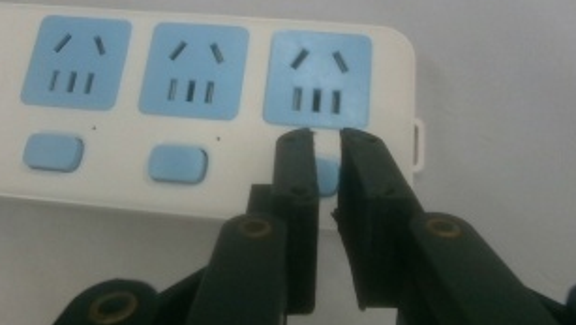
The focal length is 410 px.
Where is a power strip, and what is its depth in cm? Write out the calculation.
Location: (115, 109)
Edges: (164, 212), (176, 13)
Size in the image = sqrt((176 - 164)**2 + (212 - 13)**2) = 199 px
Actual size ~ 6.9 cm
Distance = focal length * actual size / size in the image = 410 * 6.9 / 199 = 14.2 cm
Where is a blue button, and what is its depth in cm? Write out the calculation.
Location: (55, 151)
Edges: (25, 149), (81, 155)
Size in the image = sqrt((81 - 25)**2 + (155 - 149)**2) = 56 px
Actual size ~ 1.9 cm
Distance = focal length * actual size / size in the image = 410 * 1.9 / 56 = 13.9 cm
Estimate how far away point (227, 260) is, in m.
0.061
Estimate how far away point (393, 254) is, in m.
0.075
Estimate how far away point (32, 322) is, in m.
0.147
